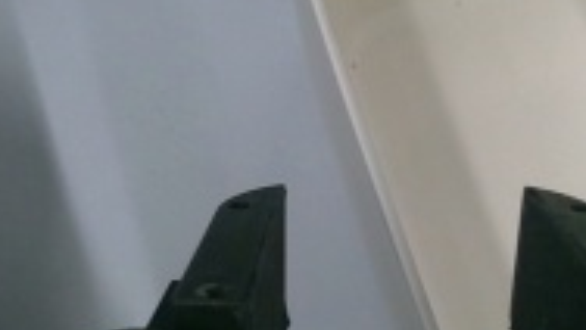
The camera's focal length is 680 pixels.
the spot at (413, 14) / the spot at (503, 219) distance (m): 0.092
straight-line distance the spot at (456, 259) to the spot at (391, 94) (m): 0.070
the spot at (104, 88) depth (m): 0.281
